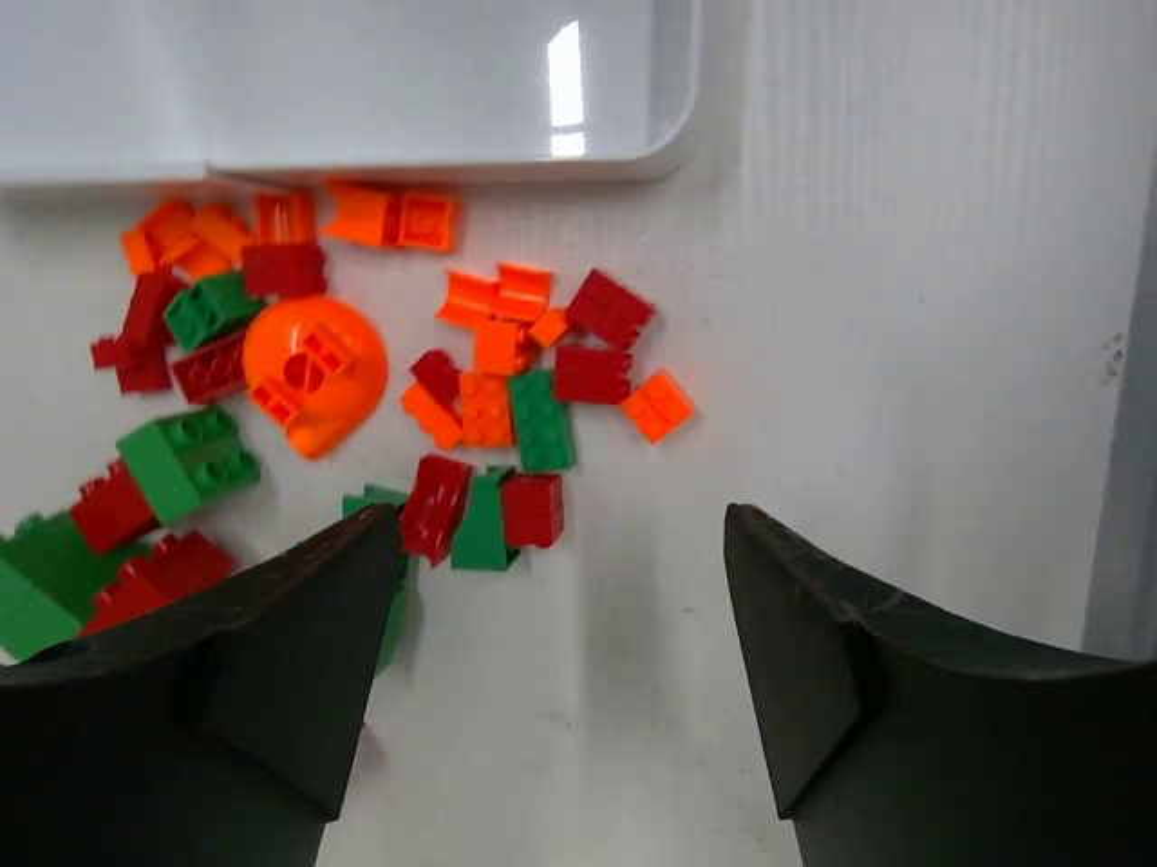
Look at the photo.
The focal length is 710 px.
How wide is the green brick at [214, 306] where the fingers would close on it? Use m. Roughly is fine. That'd be about 0.02 meters.
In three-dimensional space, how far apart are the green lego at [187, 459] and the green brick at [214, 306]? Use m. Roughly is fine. They're about 0.05 meters apart.
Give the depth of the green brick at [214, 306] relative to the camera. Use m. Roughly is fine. The depth is 0.23 meters.
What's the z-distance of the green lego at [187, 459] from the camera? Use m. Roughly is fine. Looks like 0.23 meters.
